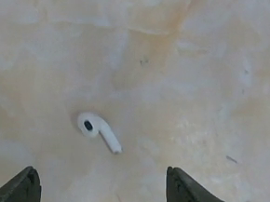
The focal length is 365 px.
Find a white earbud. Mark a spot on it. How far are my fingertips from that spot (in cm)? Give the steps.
Where the fingertips would meet: at (103, 177), depth ~ 14.9 cm
White earbud: at (99, 130), depth ~ 21.9 cm
Forward = object depth - fingertip depth = 21.9 - 14.9 = 7.0 cm
Right of the fingertips ~ -0.2 cm
Down from the fingertips ~ -1.9 cm
Distance = sqrt(forward**2 + right**2 + down**2) = sqrt(7.0**2 + (-0.2)**2 + (-1.9)**2) = 7.3 cm
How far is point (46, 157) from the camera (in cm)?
21.9
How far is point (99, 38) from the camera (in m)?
0.221
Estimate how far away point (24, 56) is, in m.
0.217
